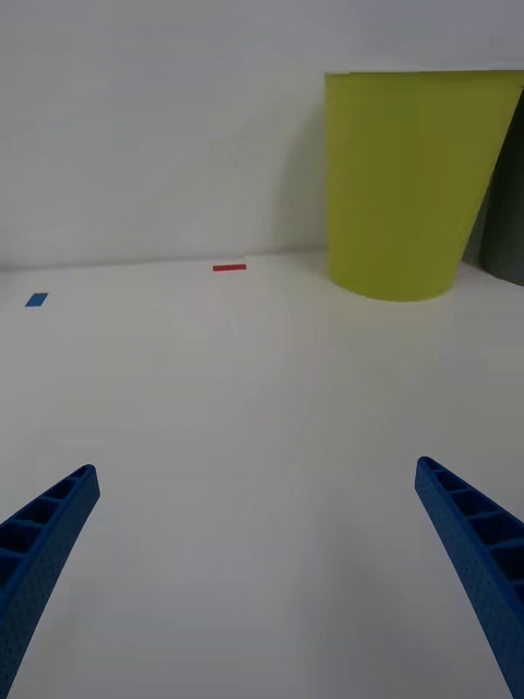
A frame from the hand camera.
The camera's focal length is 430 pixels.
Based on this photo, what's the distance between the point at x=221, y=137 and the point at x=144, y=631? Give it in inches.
about 20.7in
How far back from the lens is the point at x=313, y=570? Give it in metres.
about 0.226m
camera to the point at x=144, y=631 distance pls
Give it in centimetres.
about 20.0cm
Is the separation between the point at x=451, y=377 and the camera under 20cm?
no
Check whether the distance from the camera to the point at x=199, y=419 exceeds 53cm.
no
